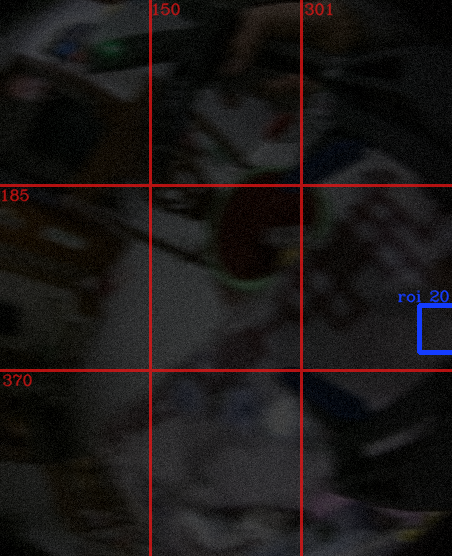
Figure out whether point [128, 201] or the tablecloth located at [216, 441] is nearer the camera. the tablecloth located at [216, 441]
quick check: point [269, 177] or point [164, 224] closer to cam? point [269, 177]
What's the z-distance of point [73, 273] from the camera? 1.95 meters
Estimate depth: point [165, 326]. 1.46 meters
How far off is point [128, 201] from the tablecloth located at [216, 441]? 2.91 meters
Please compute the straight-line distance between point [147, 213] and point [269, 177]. 1.92 meters
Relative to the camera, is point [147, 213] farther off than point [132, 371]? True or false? true
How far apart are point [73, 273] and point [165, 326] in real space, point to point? 1.39 meters
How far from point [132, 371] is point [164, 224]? 1.30 meters
